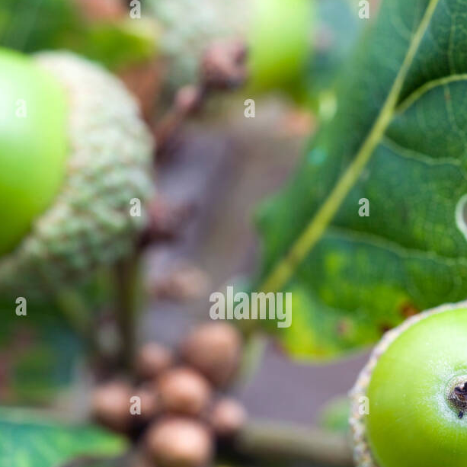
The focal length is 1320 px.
In terms of distance to the camera, between the spot at (266, 308) and the spot at (454, 359) the larger belongs to the spot at (266, 308).
Measured from the camera, the brown bud cluster at pixel (177, 400) is 10.7 centimetres away.
The camera depth at the spot at (89, 321) is 11.9 centimetres.
Measured from the camera, the green acorn at pixel (11, 162) is 9.8 centimetres away.
